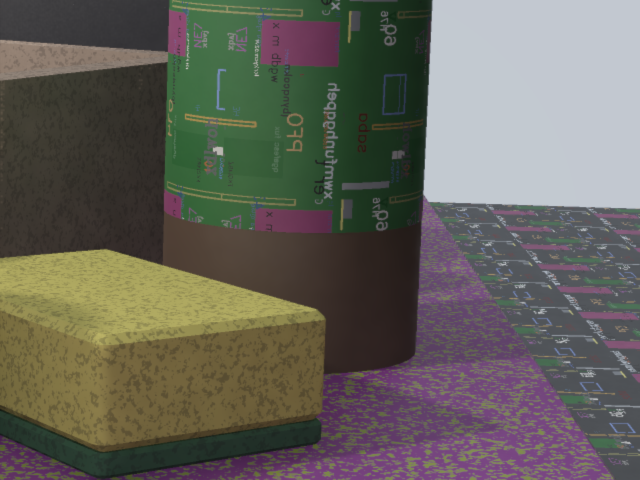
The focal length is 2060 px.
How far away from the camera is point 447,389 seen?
563 mm

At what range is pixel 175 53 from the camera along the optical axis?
0.58m

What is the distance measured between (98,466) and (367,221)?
140 millimetres

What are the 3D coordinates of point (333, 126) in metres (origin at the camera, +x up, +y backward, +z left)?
(0.031, -0.564, -0.004)

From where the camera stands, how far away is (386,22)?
0.57 meters

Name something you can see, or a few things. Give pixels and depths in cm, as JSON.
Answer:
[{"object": "sponge", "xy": [151, 365], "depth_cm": 46.5}]

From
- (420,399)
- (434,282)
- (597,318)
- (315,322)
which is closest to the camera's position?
(315,322)

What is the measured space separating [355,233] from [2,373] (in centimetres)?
12.2

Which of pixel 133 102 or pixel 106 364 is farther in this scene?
pixel 133 102

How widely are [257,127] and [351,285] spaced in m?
0.05

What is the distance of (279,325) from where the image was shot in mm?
486

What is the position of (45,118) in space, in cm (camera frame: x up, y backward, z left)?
(3.7, -63.0, 8.4)

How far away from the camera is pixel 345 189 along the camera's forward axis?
0.57 m

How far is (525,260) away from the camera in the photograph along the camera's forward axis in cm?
439.3

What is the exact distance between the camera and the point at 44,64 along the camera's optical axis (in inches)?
29.55

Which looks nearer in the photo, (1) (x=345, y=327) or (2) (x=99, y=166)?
(1) (x=345, y=327)

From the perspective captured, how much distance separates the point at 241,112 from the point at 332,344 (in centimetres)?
7.0

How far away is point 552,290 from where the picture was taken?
159.59 inches
